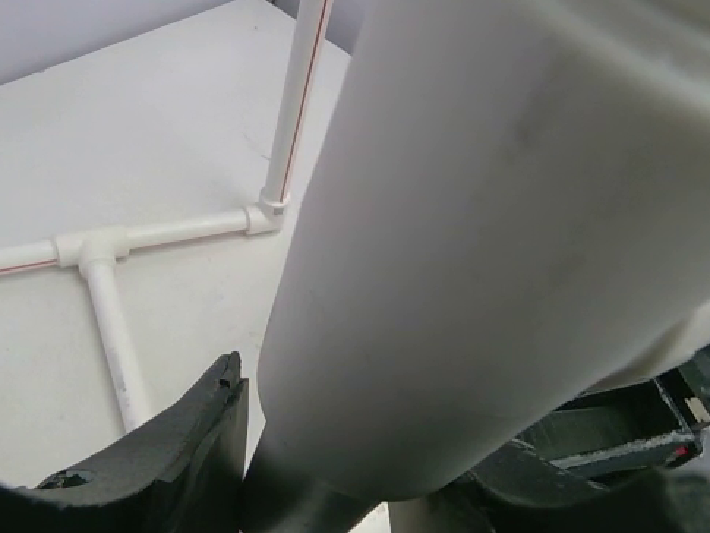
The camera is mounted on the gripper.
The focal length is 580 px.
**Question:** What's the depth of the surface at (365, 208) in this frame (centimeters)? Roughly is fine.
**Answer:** Approximately 6 centimeters.

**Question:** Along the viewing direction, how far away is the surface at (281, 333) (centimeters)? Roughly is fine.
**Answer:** Approximately 9 centimeters.

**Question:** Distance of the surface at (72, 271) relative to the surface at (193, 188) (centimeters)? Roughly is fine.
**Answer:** Approximately 17 centimeters.

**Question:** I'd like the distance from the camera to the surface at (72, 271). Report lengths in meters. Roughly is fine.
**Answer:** Approximately 0.55 meters.

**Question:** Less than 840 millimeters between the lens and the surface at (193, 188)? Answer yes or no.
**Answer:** Yes.

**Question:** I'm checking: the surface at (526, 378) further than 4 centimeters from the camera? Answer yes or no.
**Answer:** Yes.

